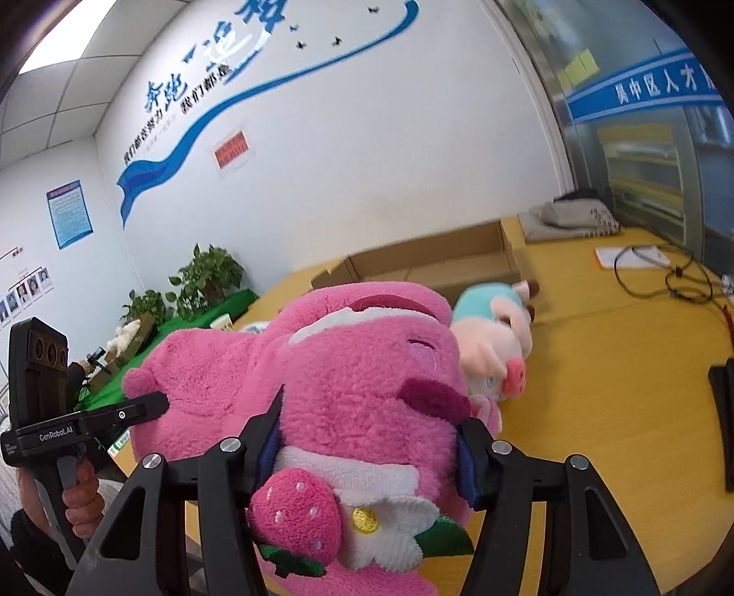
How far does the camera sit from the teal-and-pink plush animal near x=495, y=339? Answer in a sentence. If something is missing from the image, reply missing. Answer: The distance from the camera to the teal-and-pink plush animal near x=495, y=339 comes out to 24.3 centimetres.
